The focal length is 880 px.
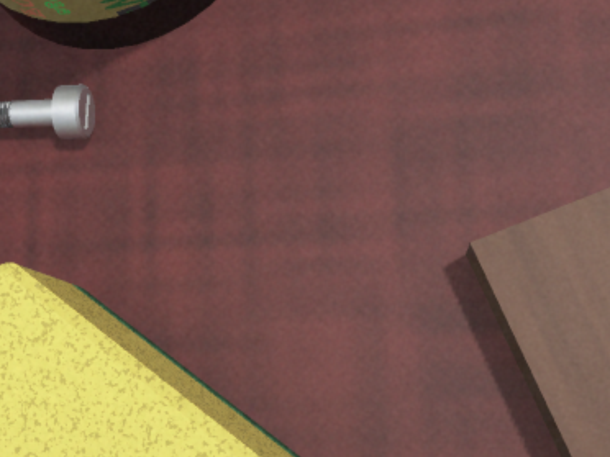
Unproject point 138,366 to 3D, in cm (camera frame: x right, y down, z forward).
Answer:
(-2.7, 2.2, 14.0)

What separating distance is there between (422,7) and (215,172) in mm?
53

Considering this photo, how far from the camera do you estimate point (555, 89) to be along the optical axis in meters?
0.177

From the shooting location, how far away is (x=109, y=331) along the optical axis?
14.8 centimetres

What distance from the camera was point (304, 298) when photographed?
174mm

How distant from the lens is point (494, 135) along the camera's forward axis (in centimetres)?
17.6

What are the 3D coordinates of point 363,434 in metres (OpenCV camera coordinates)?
(0.010, 0.039, 0.168)

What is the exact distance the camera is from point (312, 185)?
7.02 inches

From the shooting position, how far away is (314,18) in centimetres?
18.5

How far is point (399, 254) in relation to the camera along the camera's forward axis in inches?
6.85

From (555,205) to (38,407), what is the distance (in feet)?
0.331

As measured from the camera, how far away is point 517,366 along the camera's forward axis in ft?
0.551

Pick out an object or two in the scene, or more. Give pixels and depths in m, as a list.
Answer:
- bolt (59,112): 0.176 m
